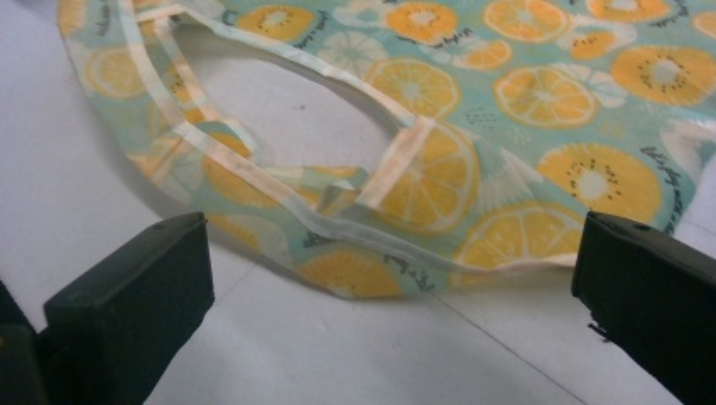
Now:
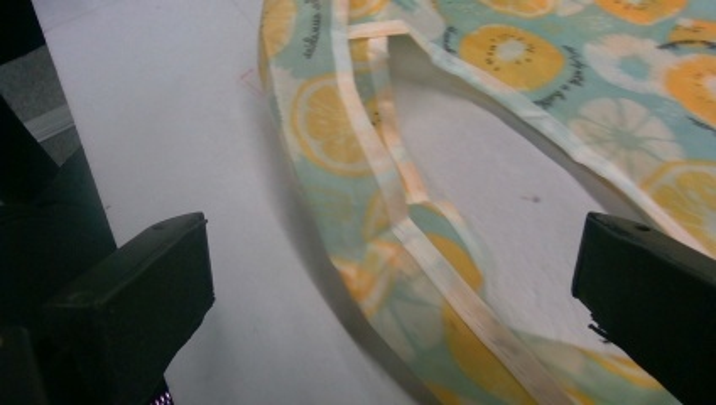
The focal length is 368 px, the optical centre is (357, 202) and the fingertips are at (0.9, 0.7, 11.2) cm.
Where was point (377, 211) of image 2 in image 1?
[155, 117]
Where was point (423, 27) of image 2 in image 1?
[203, 10]
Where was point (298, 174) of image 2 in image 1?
[92, 104]
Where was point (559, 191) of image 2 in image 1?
[318, 99]
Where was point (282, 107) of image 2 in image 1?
[78, 65]
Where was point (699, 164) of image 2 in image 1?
[399, 59]
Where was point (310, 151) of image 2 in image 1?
[101, 89]
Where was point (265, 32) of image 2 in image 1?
[61, 21]
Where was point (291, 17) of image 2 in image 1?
[81, 9]
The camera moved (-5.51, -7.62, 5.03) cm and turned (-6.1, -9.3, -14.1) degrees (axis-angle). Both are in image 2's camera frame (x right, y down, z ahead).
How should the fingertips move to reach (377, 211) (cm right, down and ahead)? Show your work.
Match in image 1: (155, 117)
Lens distortion: small
Corrected for the turn = (155, 117) rotated by (6.1, 9.3, 14.1) degrees = (251, 43)
Disparity in y = 43 - 211 = -168 px
Pixels from centre = 43 - 202 = -159 px
Depth = (focal length · move down - pixels from centre · move ahead) / disparity = (368 · (-7.62) - (-159) · 5.03) / (-168) = (-2804.16 - (-799.77)) / (-168) = -2004.39 / (-168) = 11.9 cm
Right of the camera = (x - centre x) · depth / focal length = (377 - 357) · 11.9 / 368 = 0.6 cm
Down from the camera = (y - centre y) · depth / focal length = (211 - 202) · 11.9 / 368 = 0.3 cm
Offset = (right, down, depth) - fingertips = (0.6, 0.3, 11.9) - (0.9, 0.7, 11.2) = (-0.3, -0.4, 0.7) cm
Between the fingers? maybe
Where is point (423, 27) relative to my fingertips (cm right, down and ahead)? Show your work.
Match in image 1: (203, 10)
Lens distortion: small
Corrected for the turn = (203, 10) rotated by (6.1, 9.3, 14.1) degrees = (317, -59)
Disparity in x = 317 - 423 = -106 px
Pixels from centre = 317 - 357 = -40 px
Depth = (focal length · move right - pixels from centre · move ahead) / disparity = (368 · (-5.51) - (-40) · 5.03) / (-106) = (-2027.68 - (-201.2)) / (-106) = -1826.48 / (-106) = 17.2 cm
Right of the camera = (x - centre x) · depth / focal length = (423 - 357) · 17.2 / 368 = 3.1 cm
Down from the camera = (y - centre y) · depth / focal length = (27 - 202) · 17.2 / 368 = -8.2 cm
Offset = (right, down, depth) - fingertips = (3.1, -8.2, 17.2) - (0.9, 0.7, 11.2) = (2.2, -8.9, 6.0) cm
Between the fingers? no
